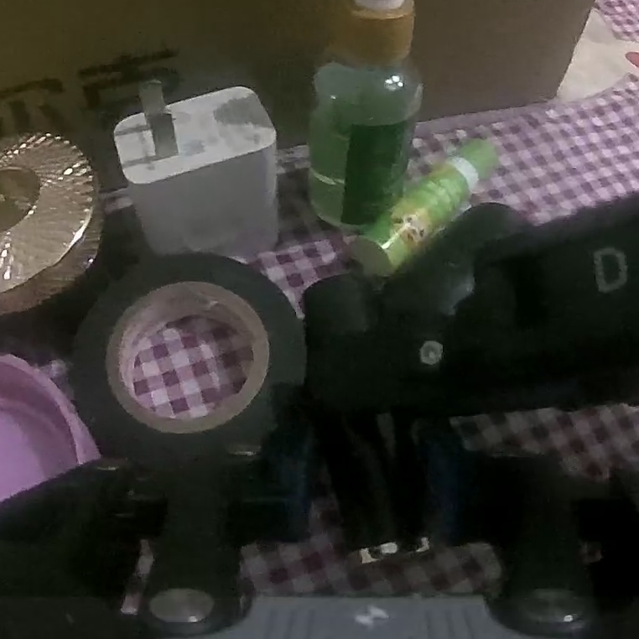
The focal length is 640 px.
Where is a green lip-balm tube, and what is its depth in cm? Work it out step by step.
Pixel: (430, 209)
Edges: (407, 186), (446, 228)
Size in the image = sqrt((446 - 407)**2 + (228 - 186)**2) = 57 px
Real size ~ 1.8 cm
Depth = focal length * real size / size in the image = 640 * 1.8 / 57 = 20.2 cm
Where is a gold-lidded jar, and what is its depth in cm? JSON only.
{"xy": [11, 234], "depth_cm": 14.6}
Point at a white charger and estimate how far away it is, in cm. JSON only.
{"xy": [204, 175], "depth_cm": 16.1}
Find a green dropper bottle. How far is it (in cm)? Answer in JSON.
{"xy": [367, 125], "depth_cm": 17.1}
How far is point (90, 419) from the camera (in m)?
0.15
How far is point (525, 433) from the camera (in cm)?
17.9
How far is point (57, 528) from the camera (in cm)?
7.6
